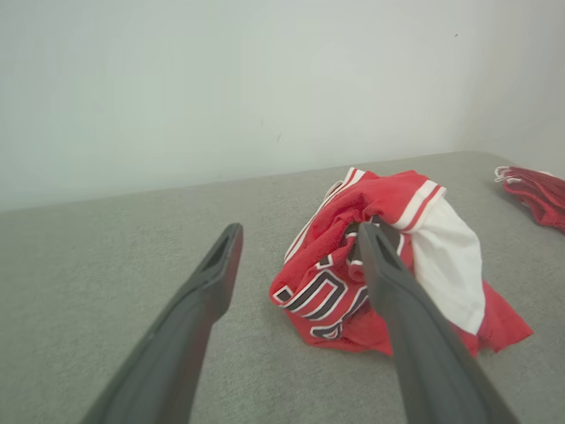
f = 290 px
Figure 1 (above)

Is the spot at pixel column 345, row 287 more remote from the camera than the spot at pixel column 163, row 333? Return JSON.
{"value": true}
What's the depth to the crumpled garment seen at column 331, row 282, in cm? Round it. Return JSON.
{"value_cm": 20}
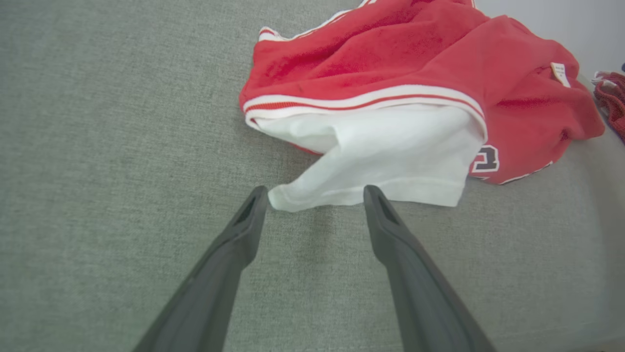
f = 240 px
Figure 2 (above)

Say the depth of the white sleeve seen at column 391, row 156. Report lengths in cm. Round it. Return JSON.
{"value_cm": 13}
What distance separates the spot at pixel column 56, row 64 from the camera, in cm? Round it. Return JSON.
{"value_cm": 12}
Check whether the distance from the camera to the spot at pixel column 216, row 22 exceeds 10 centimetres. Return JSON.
{"value": true}
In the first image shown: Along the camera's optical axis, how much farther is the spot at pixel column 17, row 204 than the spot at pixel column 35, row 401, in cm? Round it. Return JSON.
{"value_cm": 31}
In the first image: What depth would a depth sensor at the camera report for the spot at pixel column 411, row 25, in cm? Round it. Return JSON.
{"value_cm": 54}
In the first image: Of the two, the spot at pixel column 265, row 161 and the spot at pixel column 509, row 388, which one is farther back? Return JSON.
{"value": "spot at pixel column 265, row 161"}
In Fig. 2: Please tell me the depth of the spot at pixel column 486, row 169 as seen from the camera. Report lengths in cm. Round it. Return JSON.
{"value_cm": 17}
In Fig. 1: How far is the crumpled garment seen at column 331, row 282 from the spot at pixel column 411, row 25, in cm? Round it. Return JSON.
{"value_cm": 57}
